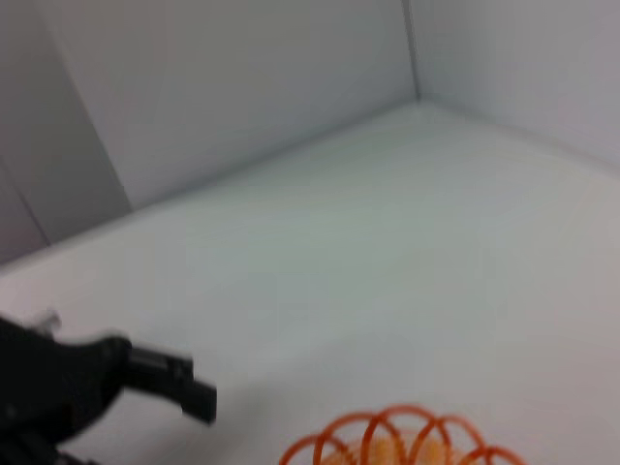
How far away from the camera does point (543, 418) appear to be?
1.073 feet

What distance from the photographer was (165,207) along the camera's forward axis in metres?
0.72

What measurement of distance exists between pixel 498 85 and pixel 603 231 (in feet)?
0.76

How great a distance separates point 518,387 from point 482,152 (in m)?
0.33

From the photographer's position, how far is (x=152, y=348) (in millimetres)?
477

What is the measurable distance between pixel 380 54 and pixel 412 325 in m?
0.44

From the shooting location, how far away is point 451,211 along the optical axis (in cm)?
53.4

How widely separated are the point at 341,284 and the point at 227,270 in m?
0.12

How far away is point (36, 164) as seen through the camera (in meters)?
1.00

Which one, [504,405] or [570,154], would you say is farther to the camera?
[570,154]

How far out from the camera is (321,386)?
1.286 feet

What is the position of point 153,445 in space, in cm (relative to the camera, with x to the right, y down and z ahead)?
(-10.6, 13.8, 38.7)

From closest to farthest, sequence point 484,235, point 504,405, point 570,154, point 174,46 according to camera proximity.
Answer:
point 504,405 < point 484,235 < point 570,154 < point 174,46

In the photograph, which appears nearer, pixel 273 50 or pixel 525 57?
pixel 525 57

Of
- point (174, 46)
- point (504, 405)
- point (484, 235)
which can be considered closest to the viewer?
point (504, 405)

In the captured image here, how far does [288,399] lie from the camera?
1.278ft

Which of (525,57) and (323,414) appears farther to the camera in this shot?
(525,57)

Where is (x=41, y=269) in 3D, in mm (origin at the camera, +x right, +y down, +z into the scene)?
(-305, 40, 657)

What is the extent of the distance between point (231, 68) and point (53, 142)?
45.5cm

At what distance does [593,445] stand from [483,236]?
0.695 ft

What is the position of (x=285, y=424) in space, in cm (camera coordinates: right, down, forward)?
(-1.9, 12.0, 37.1)

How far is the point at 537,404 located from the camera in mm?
336

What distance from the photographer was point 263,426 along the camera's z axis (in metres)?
0.38
